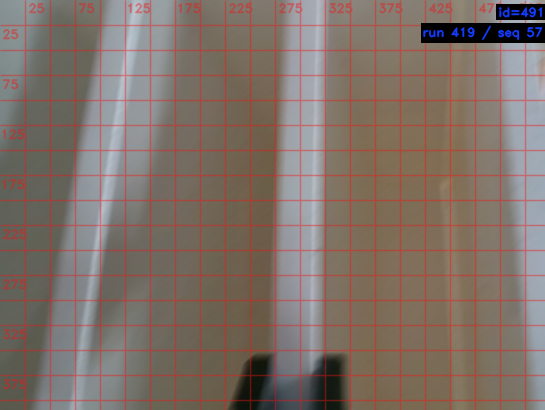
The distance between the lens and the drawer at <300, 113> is 171 mm.
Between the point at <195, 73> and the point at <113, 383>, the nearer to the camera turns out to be the point at <113, 383>.
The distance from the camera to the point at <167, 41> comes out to 221 mm.
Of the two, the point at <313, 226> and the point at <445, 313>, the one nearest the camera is the point at <313, 226>.
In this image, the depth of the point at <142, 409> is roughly 197 mm.
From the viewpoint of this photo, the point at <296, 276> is 156 mm away.
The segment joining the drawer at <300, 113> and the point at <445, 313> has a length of 302 mm.
